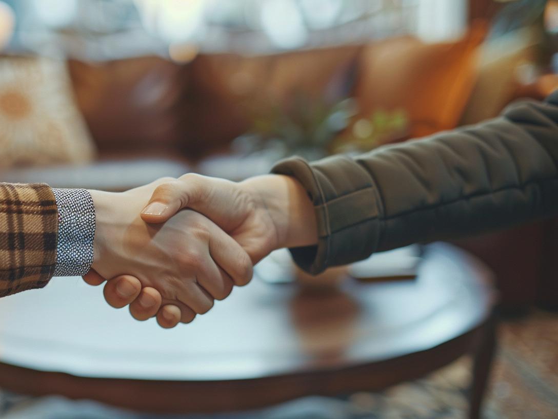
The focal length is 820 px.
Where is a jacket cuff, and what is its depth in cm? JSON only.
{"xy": [337, 211], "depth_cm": 106.3}
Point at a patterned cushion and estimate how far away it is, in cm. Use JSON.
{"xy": [7, 112], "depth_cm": 204.0}
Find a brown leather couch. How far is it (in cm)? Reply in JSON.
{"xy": [189, 108], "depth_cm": 236.0}
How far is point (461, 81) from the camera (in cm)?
190.0
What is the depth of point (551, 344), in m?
1.663
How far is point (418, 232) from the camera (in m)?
1.091
